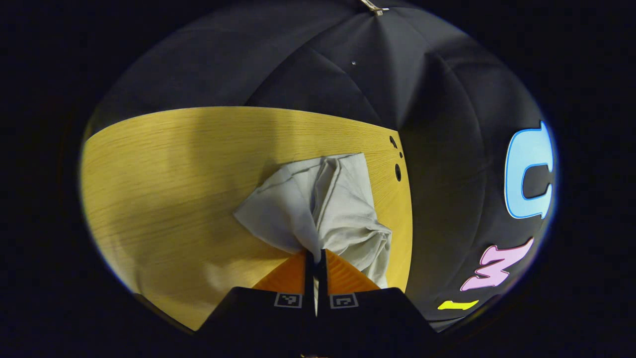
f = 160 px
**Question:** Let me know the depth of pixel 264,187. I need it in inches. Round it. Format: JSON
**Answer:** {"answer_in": 5}

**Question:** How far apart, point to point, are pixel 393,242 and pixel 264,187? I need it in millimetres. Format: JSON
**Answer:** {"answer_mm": 371}

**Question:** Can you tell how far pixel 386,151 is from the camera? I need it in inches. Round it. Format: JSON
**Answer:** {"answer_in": 15}

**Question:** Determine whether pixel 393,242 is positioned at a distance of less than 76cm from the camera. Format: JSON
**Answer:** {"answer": true}

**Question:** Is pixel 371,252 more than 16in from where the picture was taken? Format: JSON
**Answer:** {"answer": false}

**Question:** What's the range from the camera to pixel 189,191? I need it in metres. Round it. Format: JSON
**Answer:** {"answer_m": 0.09}

